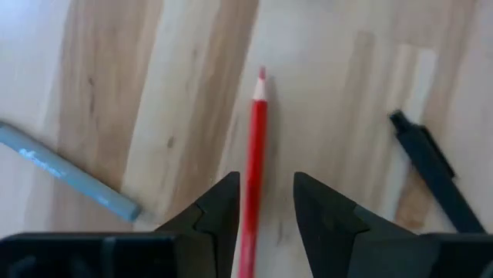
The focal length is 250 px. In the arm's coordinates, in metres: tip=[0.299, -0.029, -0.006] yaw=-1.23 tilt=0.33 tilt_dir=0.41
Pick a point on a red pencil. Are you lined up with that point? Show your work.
Red pencil: pixel (258, 147)
Spot straight below the gripper: (270, 181)
Error right in the image ≈ -0.005 m
Error up in the image ≈ 0.017 m
Image right, in the arm's axes = (cos(yaw), sin(yaw)) = (cos(-1.23), sin(-1.23)) = (0.334, -0.942)
Image up, in the arm's axes = (-sin(yaw), cos(yaw)) = (0.942, 0.334)
Move = error right * image right + error up * image up = -0.005 * (0.334, -0.942) + 0.017 * (0.942, 0.334) = (0.014, 0.010) m
Goal = tip + move = (0.299, -0.029) + (0.014, 0.010) = (0.313, -0.019) m
Distance to move = sqrt(0.014^2 + 0.010^2) = 0.017 m
Lined up (within 0.02 m)? 0.017 < 0.02, so yes
